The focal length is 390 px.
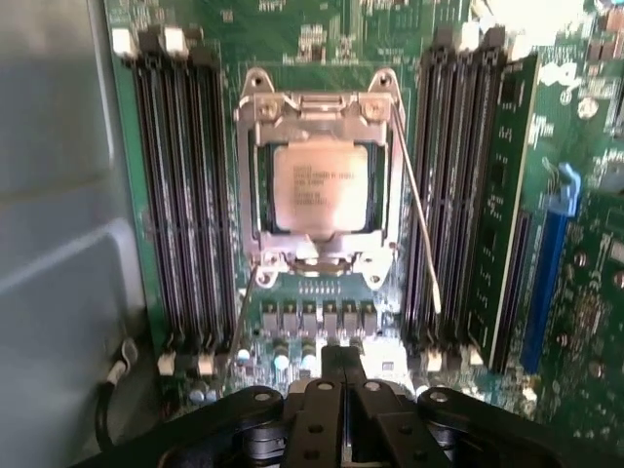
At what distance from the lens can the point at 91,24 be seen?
157mm

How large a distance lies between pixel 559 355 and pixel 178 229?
196 mm

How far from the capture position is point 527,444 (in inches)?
3.10

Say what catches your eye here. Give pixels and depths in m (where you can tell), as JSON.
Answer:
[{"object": "cpu", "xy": [320, 185], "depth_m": 0.176}, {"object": "thin wire lever", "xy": [429, 255]}]

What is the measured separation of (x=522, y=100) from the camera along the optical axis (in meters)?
0.147

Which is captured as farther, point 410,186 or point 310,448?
point 410,186

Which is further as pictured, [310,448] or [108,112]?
[108,112]

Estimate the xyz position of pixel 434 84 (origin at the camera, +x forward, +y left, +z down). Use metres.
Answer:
(0.166, -0.054, -0.067)

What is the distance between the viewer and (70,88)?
0.471ft

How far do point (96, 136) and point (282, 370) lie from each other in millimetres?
150

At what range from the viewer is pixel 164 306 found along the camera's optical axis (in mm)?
200

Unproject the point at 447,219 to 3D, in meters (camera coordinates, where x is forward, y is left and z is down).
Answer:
(0.186, -0.066, -0.009)

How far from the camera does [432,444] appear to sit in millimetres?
77

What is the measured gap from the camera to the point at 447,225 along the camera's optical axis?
0.187 m

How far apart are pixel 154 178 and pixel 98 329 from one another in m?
0.071

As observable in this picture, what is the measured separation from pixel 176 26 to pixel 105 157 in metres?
0.064

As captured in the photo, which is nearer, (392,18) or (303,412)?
(303,412)

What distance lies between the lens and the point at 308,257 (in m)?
0.189
